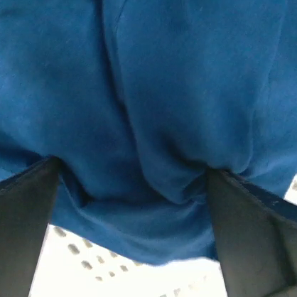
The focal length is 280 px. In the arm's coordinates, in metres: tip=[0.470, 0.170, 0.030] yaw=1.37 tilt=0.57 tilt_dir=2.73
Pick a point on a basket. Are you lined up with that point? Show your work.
Basket: pixel (129, 271)
Spot straight below the gripper: (131, 164)
Gap right in the image ≈ -0.001 m
Gap up in the image ≈ -0.087 m
Image right, in the arm's axes = (cos(yaw), sin(yaw)) = (cos(1.37), sin(1.37)) = (0.199, 0.980)
Image up, in the arm's axes = (-sin(yaw), cos(yaw)) = (-0.980, 0.199)
Move = gap right × image right + gap up × image up = -0.001 × (0.199, 0.980) + (-0.087) × (-0.980, 0.199) = (0.085, -0.018) m
Goal = tip + move = (0.470, 0.170) + (0.085, -0.018) = (0.555, 0.152) m
Length of the move = √(0.085² + (-0.018)²) = 0.087 m
Lined up (within 0.02 m)? 0.087 ≥ 0.02, so no
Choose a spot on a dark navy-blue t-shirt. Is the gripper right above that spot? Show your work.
Dark navy-blue t-shirt: pixel (185, 65)
Spot straight below the gripper: (131, 164)
Gap right in the image ≈ 0.018 m
Gap up in the image ≈ 0.055 m
Image right, in the arm's axes = (cos(yaw), sin(yaw)) = (cos(1.37), sin(1.37)) = (0.199, 0.980)
Image up, in the arm's axes = (-sin(yaw), cos(yaw)) = (-0.980, 0.199)
Move = gap right × image right + gap up × image up = 0.018 × (0.199, 0.980) + 0.055 × (-0.980, 0.199) = (-0.050, 0.029) m
Goal = tip + move = (0.470, 0.170) + (-0.050, 0.029) = (0.420, 0.199) m
Length of the move = √((-0.050)² + 0.029²) = 0.058 m
Lined up (within 0.02 m)? 0.058 ≥ 0.02, so no
